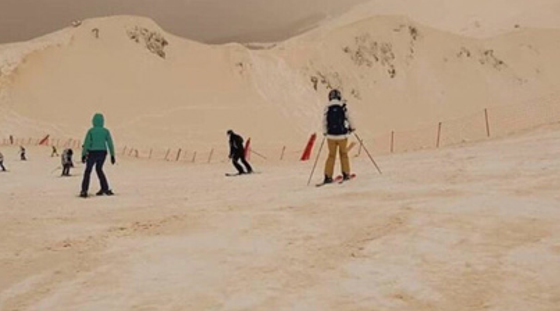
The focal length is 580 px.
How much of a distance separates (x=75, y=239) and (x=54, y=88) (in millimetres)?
70230

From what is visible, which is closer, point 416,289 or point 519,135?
point 416,289

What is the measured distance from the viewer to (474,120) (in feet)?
197

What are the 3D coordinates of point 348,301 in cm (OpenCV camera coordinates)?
(55, 118, 469)

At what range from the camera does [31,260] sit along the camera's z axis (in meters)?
6.71

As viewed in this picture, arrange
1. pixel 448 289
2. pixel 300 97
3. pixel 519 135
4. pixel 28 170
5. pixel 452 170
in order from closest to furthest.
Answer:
pixel 448 289, pixel 452 170, pixel 519 135, pixel 28 170, pixel 300 97

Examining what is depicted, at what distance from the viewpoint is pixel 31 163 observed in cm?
3340

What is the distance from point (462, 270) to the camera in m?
5.30

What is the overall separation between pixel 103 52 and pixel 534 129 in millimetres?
66031

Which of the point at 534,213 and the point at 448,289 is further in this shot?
the point at 534,213

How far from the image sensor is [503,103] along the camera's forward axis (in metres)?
78.3

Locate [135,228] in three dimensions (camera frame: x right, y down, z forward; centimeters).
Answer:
(-209, 106, 846)

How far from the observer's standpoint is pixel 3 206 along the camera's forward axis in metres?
12.5

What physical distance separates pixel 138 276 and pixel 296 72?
235 feet

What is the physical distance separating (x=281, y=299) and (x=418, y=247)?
78.6 inches

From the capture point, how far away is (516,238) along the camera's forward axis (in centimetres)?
617

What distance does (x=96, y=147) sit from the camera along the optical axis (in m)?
13.8

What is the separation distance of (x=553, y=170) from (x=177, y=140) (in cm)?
5066

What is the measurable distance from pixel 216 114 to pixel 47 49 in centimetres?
2691

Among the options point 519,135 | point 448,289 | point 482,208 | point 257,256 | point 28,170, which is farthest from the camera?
point 28,170

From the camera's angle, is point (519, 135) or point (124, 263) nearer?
point (124, 263)

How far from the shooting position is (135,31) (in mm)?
79610

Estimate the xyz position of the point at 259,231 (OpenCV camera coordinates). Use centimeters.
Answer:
(-27, 100, 768)
